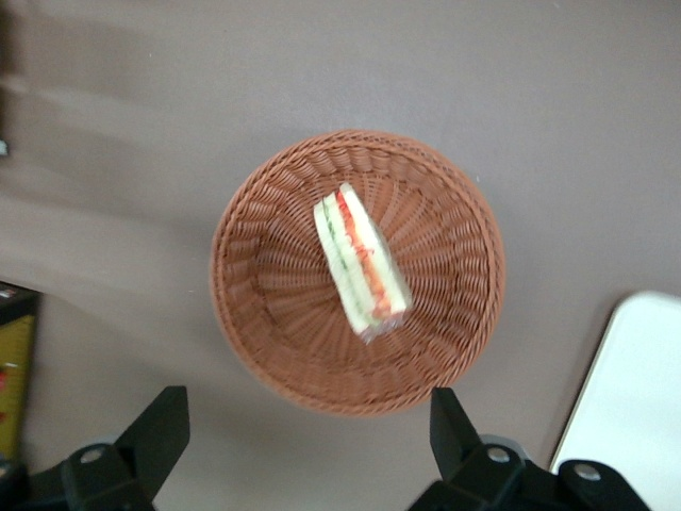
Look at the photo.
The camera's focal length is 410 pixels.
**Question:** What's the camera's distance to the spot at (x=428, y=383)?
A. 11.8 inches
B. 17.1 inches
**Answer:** B. 17.1 inches

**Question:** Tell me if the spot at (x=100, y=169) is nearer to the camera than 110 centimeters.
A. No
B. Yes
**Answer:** B. Yes

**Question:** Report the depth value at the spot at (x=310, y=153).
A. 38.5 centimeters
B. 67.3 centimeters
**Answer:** A. 38.5 centimeters

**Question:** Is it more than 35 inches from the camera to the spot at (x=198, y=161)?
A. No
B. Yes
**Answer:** A. No

